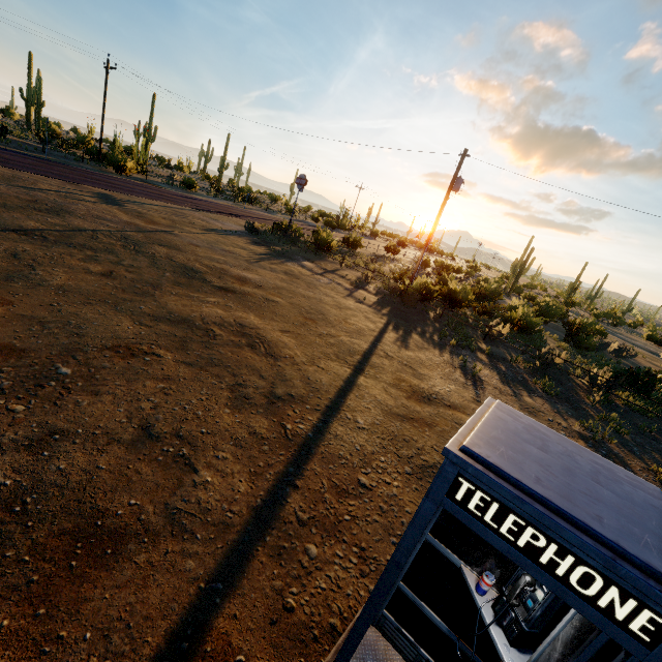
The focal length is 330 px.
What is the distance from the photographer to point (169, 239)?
13828mm

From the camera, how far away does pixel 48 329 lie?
5.98 meters

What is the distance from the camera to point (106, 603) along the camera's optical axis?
110 inches

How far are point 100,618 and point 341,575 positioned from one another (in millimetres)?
2221

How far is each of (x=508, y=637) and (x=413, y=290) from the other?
18.3 meters

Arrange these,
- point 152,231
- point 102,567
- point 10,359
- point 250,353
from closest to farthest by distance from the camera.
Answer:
point 102,567 → point 10,359 → point 250,353 → point 152,231

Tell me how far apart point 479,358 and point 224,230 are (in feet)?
50.9

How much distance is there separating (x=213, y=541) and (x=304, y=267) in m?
15.8

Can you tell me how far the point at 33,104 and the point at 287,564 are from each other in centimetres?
5425

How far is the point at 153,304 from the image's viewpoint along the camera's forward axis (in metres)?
8.16

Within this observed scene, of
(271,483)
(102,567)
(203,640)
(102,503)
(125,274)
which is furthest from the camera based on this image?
(125,274)

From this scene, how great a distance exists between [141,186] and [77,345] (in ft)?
81.8

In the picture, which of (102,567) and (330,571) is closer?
(102,567)

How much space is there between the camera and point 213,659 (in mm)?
2676

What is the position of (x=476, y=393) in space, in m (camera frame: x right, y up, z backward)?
(4.30, -1.85, -9.79)

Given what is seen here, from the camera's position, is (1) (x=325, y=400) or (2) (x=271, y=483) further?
(1) (x=325, y=400)

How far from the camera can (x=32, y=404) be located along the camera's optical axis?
173 inches

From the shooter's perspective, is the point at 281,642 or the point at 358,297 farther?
the point at 358,297

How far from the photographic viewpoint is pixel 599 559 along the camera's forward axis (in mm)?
1260

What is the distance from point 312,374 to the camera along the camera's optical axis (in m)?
7.52

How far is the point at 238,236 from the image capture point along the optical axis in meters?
19.8

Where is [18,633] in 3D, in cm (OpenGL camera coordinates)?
(-233, -226, -247)

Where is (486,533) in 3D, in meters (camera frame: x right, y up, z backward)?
(0.72, -0.93, -1.52)
